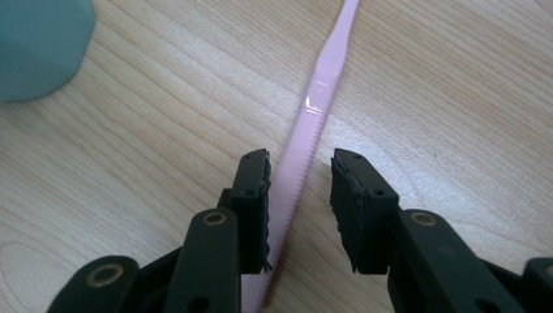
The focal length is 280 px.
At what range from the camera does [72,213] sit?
12.9cm

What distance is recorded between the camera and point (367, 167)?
0.086m

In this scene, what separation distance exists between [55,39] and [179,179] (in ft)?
0.261

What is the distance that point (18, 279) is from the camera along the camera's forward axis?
0.418ft

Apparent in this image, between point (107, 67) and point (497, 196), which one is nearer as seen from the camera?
point (497, 196)

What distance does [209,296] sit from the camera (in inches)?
1.87

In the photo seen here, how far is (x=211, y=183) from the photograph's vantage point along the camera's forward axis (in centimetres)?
12.6

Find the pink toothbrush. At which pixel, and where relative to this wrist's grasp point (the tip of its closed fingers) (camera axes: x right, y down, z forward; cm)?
(304, 157), offset (0.4, -0.6, 1.2)

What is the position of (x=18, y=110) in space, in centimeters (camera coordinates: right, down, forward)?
(-12.6, -2.2, 13.8)

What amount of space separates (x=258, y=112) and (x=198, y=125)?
2.8cm

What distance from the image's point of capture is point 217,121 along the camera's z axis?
12.9cm

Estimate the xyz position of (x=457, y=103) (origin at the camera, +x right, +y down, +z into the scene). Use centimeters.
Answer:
(7.9, -2.3, 12.3)

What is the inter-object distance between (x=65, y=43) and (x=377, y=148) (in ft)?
0.481

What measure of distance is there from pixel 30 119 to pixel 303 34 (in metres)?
0.138

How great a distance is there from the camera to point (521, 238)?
0.114 m

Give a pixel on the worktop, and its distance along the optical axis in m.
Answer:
[455,98], 0.123 m

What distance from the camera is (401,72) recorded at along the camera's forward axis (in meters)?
0.126
